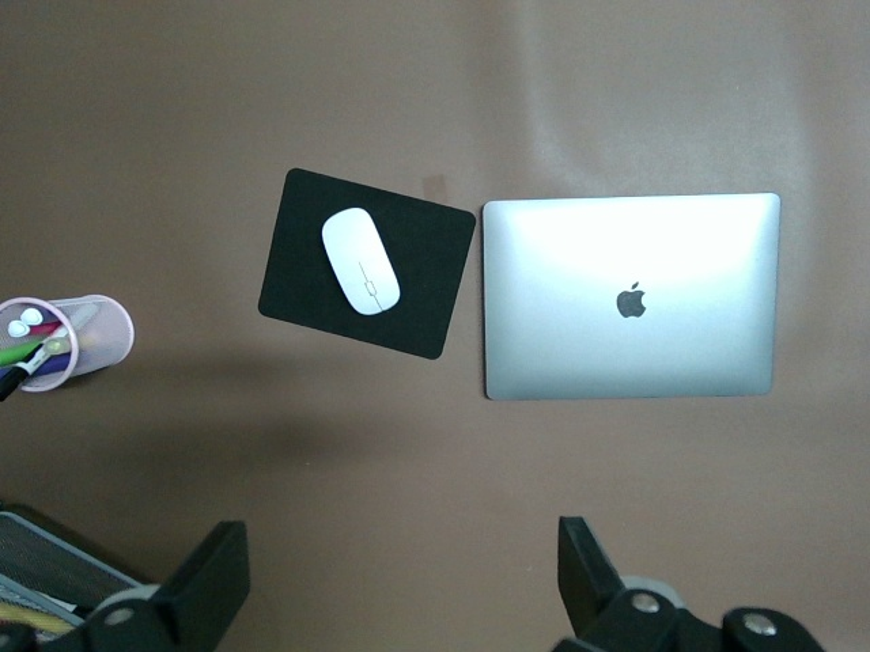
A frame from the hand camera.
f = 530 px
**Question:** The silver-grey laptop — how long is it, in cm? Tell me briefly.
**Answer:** I'd say 30.3 cm.

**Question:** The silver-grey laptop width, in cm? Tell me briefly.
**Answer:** Just about 20.7 cm.

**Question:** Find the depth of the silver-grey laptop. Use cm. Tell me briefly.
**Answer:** The silver-grey laptop sits about 55.1 cm away.

